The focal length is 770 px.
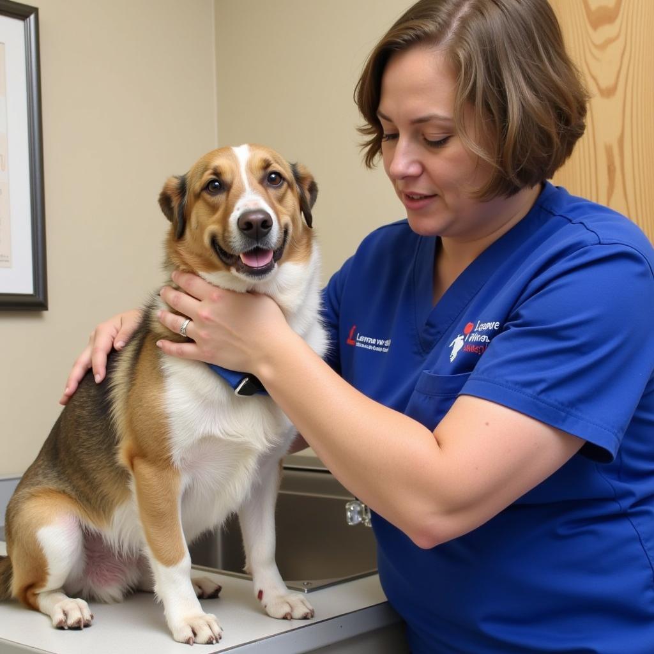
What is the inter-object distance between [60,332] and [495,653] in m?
1.43

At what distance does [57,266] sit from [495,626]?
1.48 metres

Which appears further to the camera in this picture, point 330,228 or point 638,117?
point 330,228

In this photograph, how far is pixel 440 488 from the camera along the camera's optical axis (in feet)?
2.99

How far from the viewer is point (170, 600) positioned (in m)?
1.09

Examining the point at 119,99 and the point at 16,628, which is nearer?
the point at 16,628

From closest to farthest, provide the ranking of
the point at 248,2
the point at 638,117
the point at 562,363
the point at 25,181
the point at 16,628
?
the point at 562,363
the point at 16,628
the point at 638,117
the point at 25,181
the point at 248,2

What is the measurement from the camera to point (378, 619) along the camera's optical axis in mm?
1201

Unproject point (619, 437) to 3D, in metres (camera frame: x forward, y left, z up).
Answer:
(0.94, -0.35, -0.13)

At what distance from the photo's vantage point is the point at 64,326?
2.05m

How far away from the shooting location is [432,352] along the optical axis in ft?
3.82

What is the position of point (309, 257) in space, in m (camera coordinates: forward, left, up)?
(1.34, 0.03, 0.12)

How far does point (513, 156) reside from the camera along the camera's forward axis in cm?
105

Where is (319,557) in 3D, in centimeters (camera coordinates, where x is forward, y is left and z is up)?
(177, 2, -53)

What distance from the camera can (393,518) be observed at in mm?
970

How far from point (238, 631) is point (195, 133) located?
5.60ft

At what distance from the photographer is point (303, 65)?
7.26ft

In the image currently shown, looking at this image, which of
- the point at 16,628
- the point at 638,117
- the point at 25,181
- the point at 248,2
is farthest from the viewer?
the point at 248,2

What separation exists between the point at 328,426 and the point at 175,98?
1.66m

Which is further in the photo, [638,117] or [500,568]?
[638,117]

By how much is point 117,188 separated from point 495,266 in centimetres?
136

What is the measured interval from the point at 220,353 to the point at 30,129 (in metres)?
1.12

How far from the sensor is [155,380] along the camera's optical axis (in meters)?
1.18
